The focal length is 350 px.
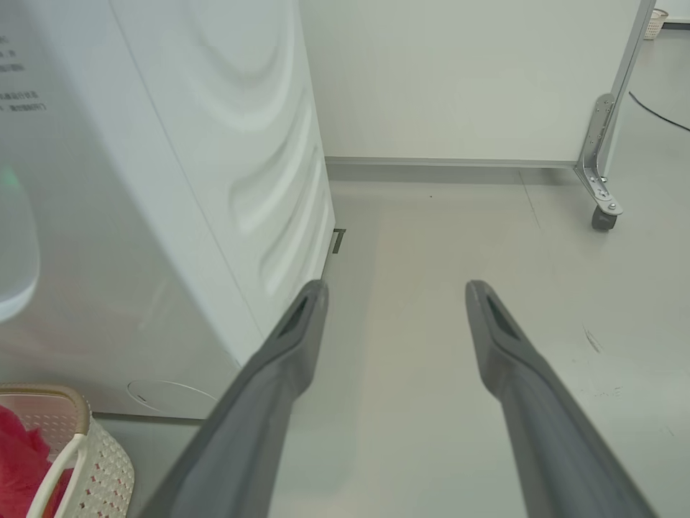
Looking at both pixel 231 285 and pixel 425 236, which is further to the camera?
pixel 425 236

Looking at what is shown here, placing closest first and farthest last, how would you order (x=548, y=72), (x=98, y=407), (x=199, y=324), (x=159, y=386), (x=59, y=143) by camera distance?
(x=59, y=143)
(x=199, y=324)
(x=159, y=386)
(x=98, y=407)
(x=548, y=72)

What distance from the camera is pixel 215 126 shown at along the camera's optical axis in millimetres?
332

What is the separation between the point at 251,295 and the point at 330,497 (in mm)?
271

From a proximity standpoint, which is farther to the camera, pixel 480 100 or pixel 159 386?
pixel 480 100

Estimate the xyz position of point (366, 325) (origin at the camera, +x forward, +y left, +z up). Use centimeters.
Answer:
(61.7, -3.6, -11.7)

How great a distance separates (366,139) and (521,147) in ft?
1.21

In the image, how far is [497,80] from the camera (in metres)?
0.73

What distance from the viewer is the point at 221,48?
0.34 metres

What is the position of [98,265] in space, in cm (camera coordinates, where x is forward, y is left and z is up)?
(28.6, 18.8, -0.6)

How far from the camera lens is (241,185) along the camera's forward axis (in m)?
0.38

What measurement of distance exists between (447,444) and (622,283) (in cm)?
47.2

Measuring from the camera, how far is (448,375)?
52.2 centimetres

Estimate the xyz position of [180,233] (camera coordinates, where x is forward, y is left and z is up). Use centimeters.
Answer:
(28.1, 12.4, 1.9)

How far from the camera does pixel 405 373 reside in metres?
0.54

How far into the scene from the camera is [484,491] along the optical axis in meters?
0.40

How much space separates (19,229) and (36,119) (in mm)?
135

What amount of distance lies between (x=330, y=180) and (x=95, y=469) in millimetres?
808

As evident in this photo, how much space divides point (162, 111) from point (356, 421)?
0.43 meters

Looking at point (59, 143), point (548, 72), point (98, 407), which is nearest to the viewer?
point (59, 143)

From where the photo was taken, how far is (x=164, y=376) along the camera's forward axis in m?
0.41

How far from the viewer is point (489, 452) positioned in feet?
1.41

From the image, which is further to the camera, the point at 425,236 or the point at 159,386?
the point at 425,236
